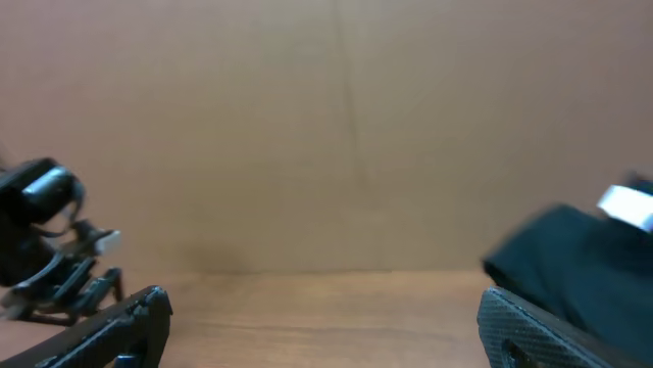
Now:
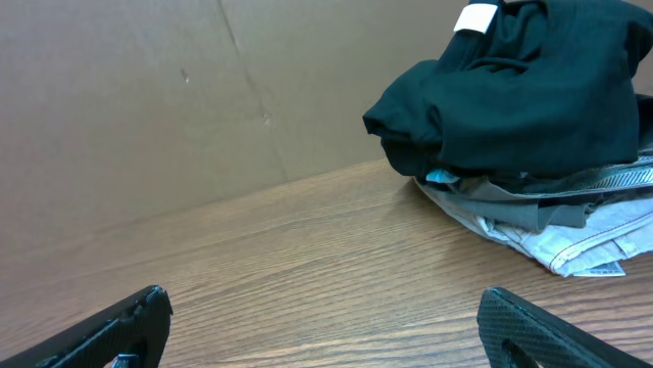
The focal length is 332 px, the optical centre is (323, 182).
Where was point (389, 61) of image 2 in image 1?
[507, 182]
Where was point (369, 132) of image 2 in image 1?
[484, 273]
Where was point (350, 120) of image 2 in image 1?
[455, 228]
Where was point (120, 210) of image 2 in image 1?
[224, 262]
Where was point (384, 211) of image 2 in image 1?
hidden
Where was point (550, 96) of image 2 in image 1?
out of view
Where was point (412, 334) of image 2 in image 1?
out of view
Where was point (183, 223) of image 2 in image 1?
[277, 291]
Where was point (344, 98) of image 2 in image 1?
[452, 208]
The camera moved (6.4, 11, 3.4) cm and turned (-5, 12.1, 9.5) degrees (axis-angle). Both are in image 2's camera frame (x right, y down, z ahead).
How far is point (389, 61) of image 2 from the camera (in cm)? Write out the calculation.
In image 1: (507, 182)
Lens distortion: small
Without the rotation = (507, 182) rotated by (5, -12.1, -9.5) degrees = (420, 132)
Disparity in y = 132 - 61 = 71 px
Pixels from centre = 132 - 182 = -50 px
Depth = (focal length · move down - pixels from centre · move ahead) / disparity = (332 · 11 - (-50) · 3.4) / 71 = (3652 - (-170)) / 71 = 3822 / 71 = 53.8 cm
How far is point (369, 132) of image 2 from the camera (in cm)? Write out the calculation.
In image 1: (484, 273)
Lens distortion: small
Without the rotation = (484, 273) rotated by (5, -12.1, -9.5) degrees = (412, 217)
Disparity in y = 217 - 132 = 85 px
Pixels from centre = 217 - 182 = 35 px
Depth = (focal length · move down - pixels from centre · move ahead) / disparity = (332 · 11 - 35 · 3.4) / 85 = (3652 - 119) / 85 = 3533 / 85 = 41.6 cm
